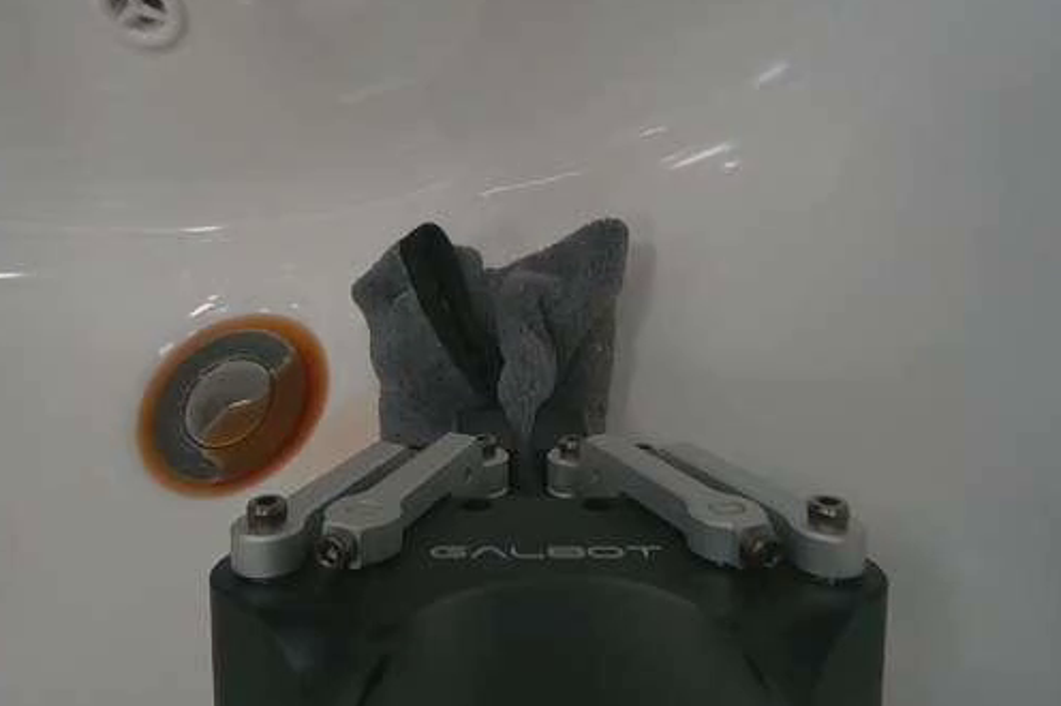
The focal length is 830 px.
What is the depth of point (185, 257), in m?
0.307
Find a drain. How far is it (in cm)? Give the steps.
Location: (236, 398)
Edges: (142, 448), (322, 358)
Span in the image = √((322 − 142)² + (448 − 358)²) = 201 px
Real span ≈ 7.1 cm
Distance = focal length × real span / span in the image = 830 × 7.1 / 201 = 29.3 cm
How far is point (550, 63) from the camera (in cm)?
24.3
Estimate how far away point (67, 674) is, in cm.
25.3
